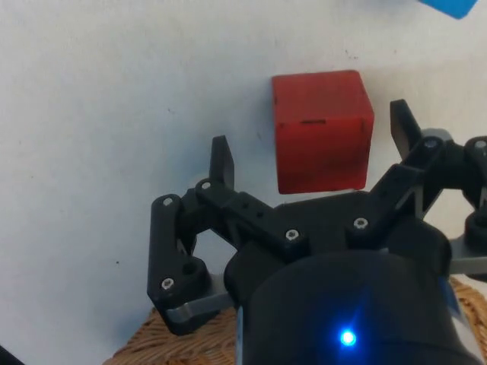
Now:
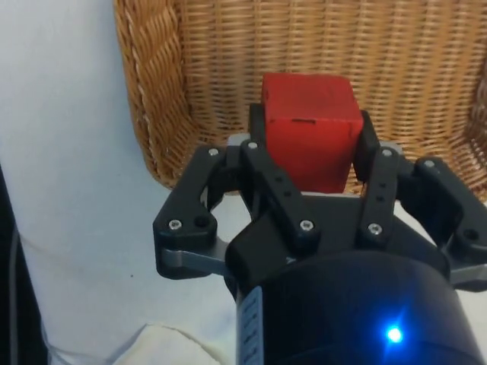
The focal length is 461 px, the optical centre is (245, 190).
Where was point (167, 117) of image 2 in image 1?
out of view
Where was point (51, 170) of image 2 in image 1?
out of view
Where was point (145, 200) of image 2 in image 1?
out of view
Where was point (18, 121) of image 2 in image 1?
out of view
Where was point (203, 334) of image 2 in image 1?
out of view
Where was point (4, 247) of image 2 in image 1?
out of view
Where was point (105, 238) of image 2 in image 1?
out of view
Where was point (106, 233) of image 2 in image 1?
out of view
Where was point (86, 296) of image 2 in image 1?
out of view
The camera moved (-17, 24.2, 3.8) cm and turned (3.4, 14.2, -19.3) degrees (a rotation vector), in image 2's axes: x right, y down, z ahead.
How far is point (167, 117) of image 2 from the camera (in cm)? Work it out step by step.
Match in image 1: out of view, so can't triangulate
Depth ≈ 37.2 cm
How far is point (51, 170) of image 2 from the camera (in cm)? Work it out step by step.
Match in image 1: out of view, so can't triangulate
Depth ≈ 45.4 cm
